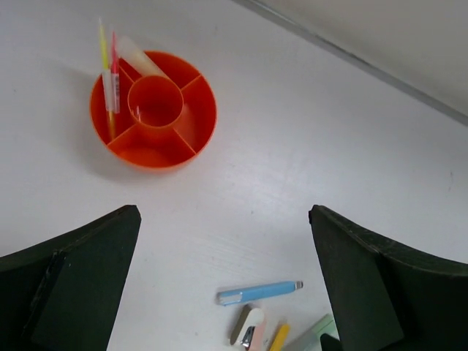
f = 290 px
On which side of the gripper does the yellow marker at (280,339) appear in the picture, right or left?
Right
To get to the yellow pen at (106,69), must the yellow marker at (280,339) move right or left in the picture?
Left
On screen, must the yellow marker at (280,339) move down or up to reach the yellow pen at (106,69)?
Up
